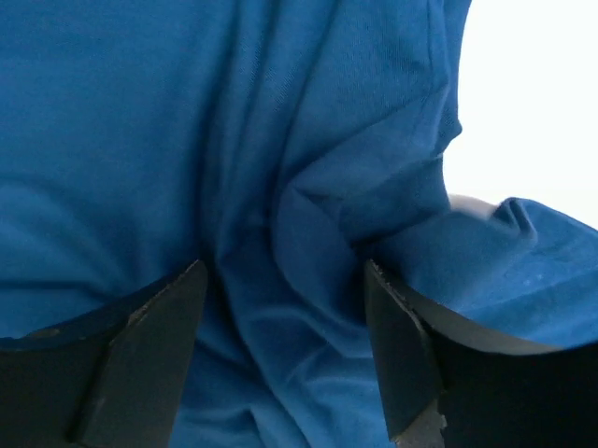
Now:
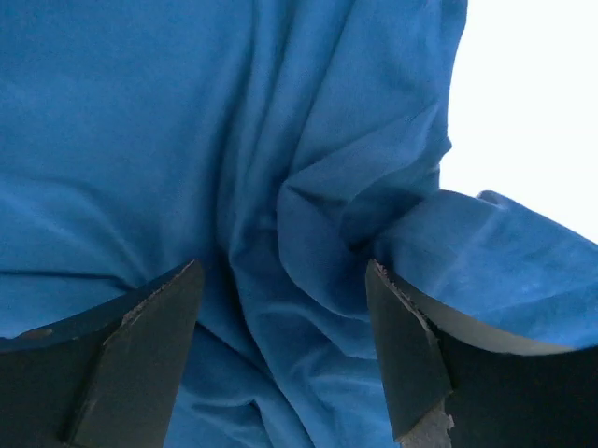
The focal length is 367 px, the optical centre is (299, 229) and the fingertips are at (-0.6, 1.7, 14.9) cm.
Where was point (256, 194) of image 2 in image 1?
[244, 188]
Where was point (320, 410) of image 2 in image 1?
[318, 413]
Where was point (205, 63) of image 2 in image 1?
[183, 40]
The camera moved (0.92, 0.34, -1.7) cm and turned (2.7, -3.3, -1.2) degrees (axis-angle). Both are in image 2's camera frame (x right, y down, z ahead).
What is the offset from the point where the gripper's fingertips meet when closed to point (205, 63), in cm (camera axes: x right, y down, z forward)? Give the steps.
Match in image 1: (183, 40)
Lens distortion: small
Without the rotation = (183, 40) rotated by (-2.7, 3.3, 1.2) degrees = (212, 62)
Disparity in x = 212 - 205 = 7 px, too small to triangulate
Depth by eye ≈ 14.8 cm
Right of the camera = (x - centre x) × depth / focal length = (205 - 299) × 14.8 / 367 = -3.8 cm
Down from the camera = (y - centre y) × depth / focal length = (63 - 229) × 14.8 / 367 = -6.7 cm
Offset = (right, down, depth) - fingertips = (-3.8, -6.7, 14.8) - (-0.6, 1.7, 14.9) = (-3.2, -8.4, -0.1) cm
Is that point where the fingertips would close? no
